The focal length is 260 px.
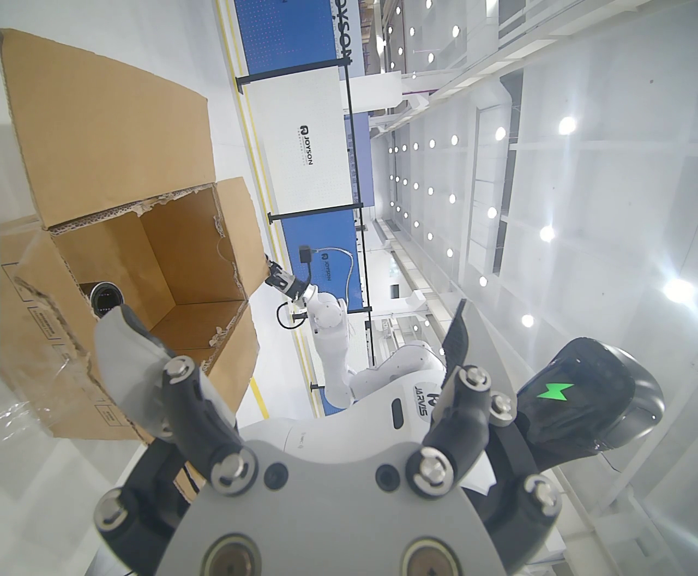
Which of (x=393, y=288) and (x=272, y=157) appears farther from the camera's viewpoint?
(x=393, y=288)

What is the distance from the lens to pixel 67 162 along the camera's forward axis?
0.17 m

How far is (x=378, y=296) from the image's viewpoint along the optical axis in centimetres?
781.1

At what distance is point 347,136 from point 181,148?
292.5 centimetres

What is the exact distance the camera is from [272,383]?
2.78 metres

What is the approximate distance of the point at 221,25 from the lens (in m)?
2.21

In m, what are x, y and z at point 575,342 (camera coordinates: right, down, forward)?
(0.447, 0.092, 0.462)

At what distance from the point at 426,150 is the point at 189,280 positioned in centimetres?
870.9

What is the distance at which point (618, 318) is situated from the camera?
3655mm

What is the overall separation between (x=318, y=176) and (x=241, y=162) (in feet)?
2.66

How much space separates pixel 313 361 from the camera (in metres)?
4.02

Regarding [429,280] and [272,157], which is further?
[429,280]

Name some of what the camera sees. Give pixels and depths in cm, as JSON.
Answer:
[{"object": "cylinder", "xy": [104, 296], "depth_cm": 30.5}]

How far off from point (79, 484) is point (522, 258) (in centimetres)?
643.6

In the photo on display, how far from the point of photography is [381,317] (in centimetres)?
747.8

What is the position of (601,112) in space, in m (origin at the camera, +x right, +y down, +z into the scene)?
(3.908, -2.632, 3.404)

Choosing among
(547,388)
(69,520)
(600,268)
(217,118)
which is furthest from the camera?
(600,268)

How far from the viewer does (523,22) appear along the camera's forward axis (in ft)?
12.25
